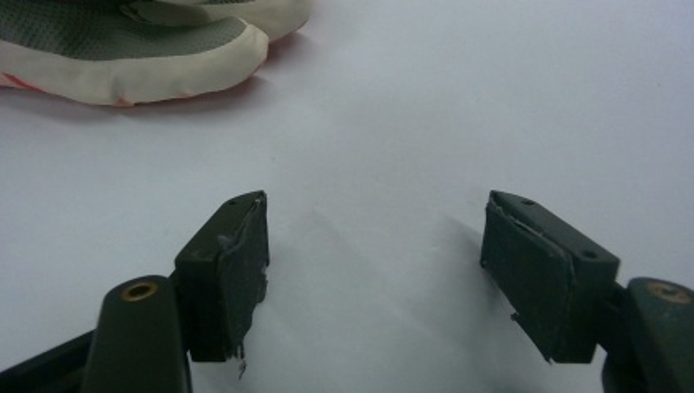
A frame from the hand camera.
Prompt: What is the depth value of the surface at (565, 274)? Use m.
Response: approx. 0.062 m

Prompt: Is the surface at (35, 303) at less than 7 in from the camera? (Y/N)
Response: Y

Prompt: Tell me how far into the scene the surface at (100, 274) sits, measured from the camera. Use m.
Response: approx. 0.109 m

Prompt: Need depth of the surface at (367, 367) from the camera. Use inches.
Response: approx. 3.9 in

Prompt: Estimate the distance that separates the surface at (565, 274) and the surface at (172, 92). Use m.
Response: approx. 0.132 m

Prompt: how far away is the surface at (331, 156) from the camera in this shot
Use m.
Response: approx. 0.132 m

